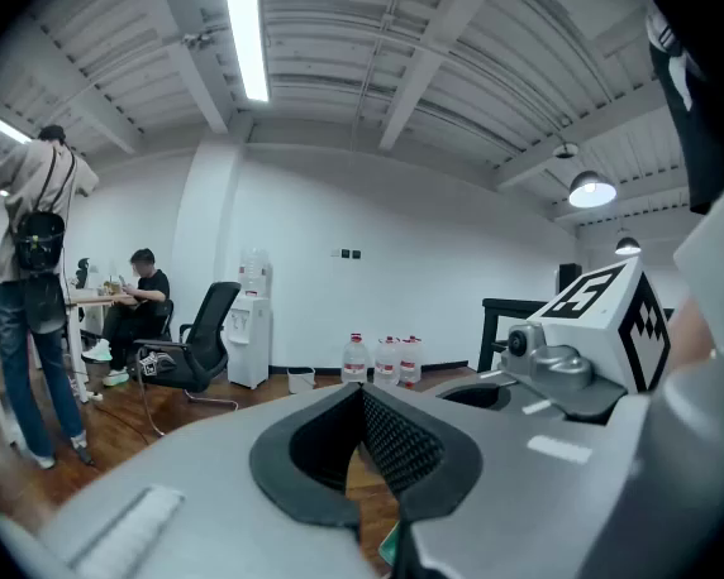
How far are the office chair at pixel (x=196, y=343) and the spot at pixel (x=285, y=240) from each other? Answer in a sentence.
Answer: The segment joining the office chair at pixel (x=196, y=343) and the spot at pixel (x=285, y=240) has a length of 1.30 meters.
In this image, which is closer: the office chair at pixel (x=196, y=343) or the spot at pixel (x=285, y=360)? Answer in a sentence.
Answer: The nearer to the camera, of the office chair at pixel (x=196, y=343) and the spot at pixel (x=285, y=360), is the office chair at pixel (x=196, y=343).
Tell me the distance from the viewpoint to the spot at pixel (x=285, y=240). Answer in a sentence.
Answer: The spot at pixel (x=285, y=240) lies at roughly 1.81 meters from the camera.
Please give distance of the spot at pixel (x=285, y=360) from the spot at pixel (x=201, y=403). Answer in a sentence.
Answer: distance from the spot at pixel (x=285, y=360) to the spot at pixel (x=201, y=403) is roughly 0.89 meters
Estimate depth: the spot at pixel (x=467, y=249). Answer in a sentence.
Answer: In this image, the depth of the spot at pixel (x=467, y=249) is roughly 2.24 meters.
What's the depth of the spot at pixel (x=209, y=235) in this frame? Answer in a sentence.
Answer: The camera sees the spot at pixel (x=209, y=235) at a depth of 1.44 meters.
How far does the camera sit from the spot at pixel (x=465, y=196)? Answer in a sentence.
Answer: The camera sees the spot at pixel (x=465, y=196) at a depth of 2.22 meters.
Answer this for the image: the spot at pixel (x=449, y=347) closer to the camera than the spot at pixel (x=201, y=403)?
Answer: No
